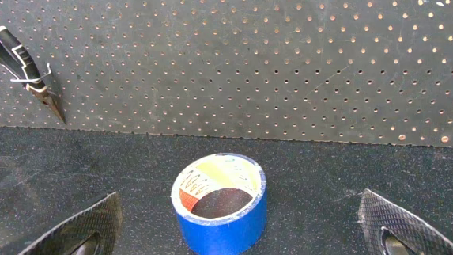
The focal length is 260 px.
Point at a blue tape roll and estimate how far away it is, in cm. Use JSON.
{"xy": [223, 235], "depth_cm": 21.8}
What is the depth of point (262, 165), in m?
0.339
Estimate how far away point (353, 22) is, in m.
0.295
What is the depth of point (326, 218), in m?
0.262
